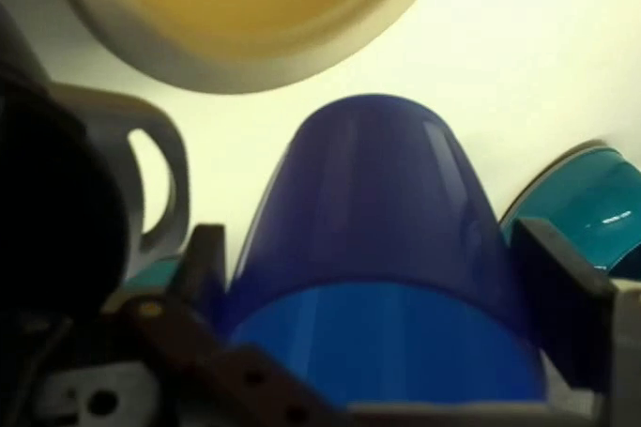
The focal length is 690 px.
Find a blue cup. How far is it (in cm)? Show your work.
Pixel: (328, 266)
Endpoints: (243, 253), (505, 247)
Span in the image = √((505 − 243)² + (253 − 247)²) = 262 px
Physical span ≈ 5.7 cm
Distance = focal length × physical span ÷ span in the image = 690 × 5.7 ÷ 262 = 15.0 cm
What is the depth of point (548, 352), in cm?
13.6
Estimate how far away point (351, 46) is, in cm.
23.1
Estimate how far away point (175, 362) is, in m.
0.108
